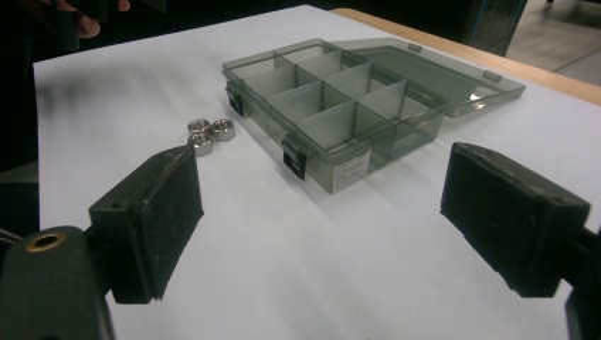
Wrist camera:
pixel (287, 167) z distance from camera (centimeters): 26.5
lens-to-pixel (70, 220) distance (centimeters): 23.1
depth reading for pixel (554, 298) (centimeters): 17.0
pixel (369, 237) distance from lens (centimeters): 20.7
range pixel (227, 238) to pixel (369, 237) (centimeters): 9.6
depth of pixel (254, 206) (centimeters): 23.3
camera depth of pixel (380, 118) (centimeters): 24.5
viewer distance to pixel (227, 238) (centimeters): 21.1
